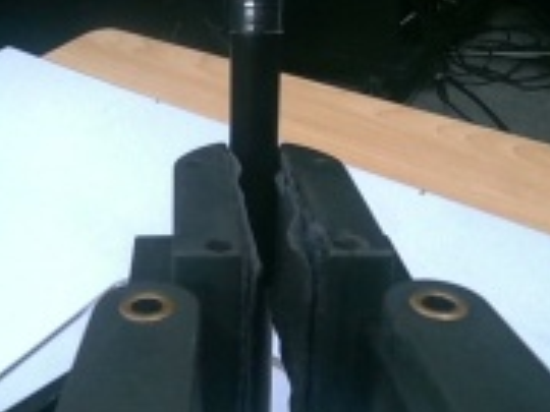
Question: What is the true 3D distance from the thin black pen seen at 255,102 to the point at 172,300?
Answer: 3.0 cm

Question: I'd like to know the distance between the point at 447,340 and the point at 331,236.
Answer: 1.8 cm

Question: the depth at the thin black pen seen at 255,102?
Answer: 8.6 cm

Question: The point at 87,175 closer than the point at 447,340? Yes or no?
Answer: no

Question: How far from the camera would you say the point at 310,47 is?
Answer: 171.3 cm

